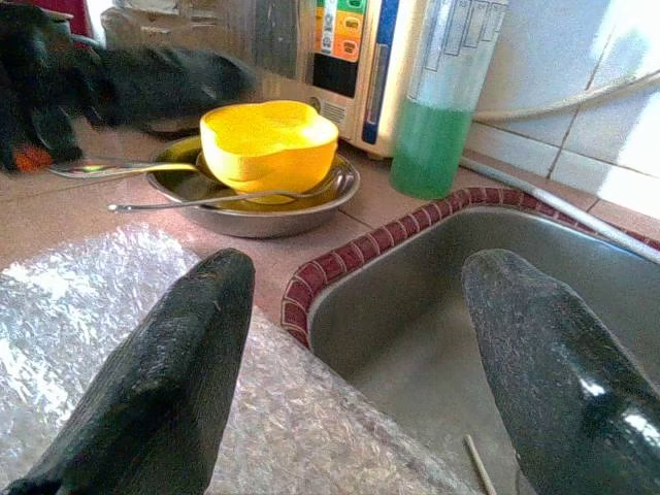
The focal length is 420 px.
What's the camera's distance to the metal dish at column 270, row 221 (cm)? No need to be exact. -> About 27 cm.
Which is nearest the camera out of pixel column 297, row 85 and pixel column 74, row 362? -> That would be pixel column 74, row 362.
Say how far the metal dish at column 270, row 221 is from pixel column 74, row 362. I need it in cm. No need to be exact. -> I'd say 14 cm.
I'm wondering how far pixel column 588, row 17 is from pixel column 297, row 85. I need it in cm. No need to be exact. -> They're about 30 cm apart.
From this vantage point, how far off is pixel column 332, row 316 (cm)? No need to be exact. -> The camera is 29 cm from pixel column 332, row 316.
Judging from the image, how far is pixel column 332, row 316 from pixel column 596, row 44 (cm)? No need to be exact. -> They're about 38 cm apart.
